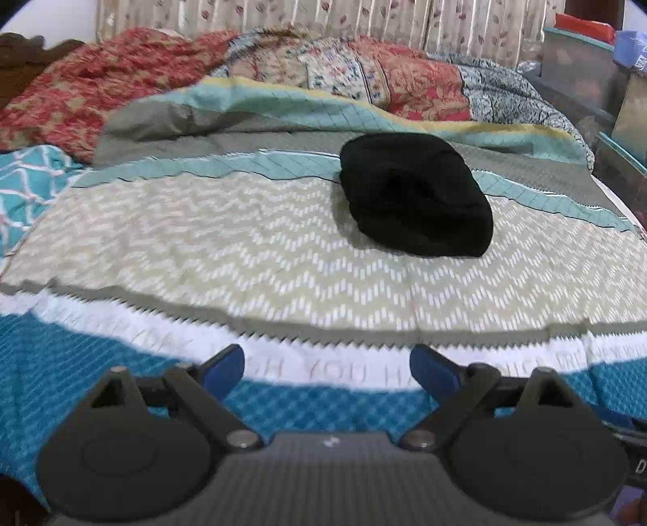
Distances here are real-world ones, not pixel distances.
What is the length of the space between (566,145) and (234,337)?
3.116 feet

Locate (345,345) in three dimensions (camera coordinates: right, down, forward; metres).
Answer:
(0.012, 0.056, 0.254)

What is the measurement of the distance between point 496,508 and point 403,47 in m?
0.997

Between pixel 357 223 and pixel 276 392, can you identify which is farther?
pixel 357 223

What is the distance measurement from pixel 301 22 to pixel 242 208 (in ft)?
3.451

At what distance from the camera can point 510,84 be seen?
0.640 metres

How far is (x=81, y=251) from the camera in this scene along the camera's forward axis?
1.019 feet

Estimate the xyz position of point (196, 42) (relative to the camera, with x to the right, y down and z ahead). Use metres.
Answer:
(-0.431, -0.753, 0.665)

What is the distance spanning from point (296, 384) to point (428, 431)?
0.177 metres

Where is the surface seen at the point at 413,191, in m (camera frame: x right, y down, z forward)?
(0.088, -0.093, 0.305)

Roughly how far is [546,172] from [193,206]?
75.6 centimetres

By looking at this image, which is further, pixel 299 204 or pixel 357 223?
pixel 299 204

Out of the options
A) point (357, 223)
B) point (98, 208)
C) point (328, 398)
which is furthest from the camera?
point (98, 208)

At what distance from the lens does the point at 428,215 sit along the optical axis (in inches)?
12.49

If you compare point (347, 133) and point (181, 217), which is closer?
point (181, 217)

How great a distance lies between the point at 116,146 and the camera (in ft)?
1.703

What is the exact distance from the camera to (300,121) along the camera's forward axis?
0.553m

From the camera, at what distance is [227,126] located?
571 millimetres

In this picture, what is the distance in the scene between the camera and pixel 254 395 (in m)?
0.216

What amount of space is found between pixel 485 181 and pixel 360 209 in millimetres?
302

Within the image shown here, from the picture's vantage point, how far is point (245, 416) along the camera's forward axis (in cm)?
20.2

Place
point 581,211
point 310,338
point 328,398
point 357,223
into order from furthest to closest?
1. point 581,211
2. point 357,223
3. point 310,338
4. point 328,398

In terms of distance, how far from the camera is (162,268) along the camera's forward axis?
0.290 meters
